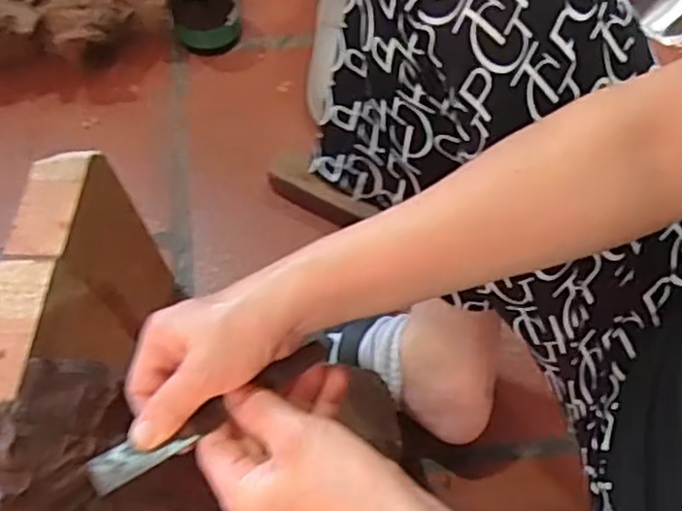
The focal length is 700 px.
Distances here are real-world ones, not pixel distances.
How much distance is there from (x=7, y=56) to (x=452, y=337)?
1.875 ft

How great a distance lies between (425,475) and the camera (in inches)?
24.74

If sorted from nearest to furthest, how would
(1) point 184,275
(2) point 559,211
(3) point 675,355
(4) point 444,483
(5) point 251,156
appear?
(2) point 559,211
(3) point 675,355
(4) point 444,483
(1) point 184,275
(5) point 251,156

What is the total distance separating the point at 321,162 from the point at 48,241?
0.212m

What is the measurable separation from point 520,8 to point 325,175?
0.718 feet

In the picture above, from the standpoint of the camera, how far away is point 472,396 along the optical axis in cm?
55.8

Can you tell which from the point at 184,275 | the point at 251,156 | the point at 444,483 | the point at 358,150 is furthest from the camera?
the point at 251,156

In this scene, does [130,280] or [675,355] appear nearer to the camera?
[675,355]

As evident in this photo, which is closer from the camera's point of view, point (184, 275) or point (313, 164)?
point (313, 164)

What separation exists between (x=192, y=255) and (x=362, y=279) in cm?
38.3

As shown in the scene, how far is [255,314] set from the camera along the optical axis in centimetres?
35.8

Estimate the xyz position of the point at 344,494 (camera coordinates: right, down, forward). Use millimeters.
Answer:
(2, 112, 327)

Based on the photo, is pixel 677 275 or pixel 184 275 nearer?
pixel 677 275

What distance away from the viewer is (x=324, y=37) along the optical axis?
0.788 meters

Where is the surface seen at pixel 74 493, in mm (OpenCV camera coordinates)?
(-139, 124, 364)

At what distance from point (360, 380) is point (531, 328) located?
149 millimetres

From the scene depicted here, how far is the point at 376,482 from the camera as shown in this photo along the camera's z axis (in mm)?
334

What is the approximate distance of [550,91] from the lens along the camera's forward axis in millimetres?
394

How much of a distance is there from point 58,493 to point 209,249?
0.381 m

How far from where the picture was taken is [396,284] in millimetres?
366

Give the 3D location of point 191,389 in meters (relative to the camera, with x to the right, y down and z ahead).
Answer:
(-0.077, 0.069, 0.361)

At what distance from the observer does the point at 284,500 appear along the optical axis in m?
0.333

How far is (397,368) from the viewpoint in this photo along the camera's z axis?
56.3 centimetres
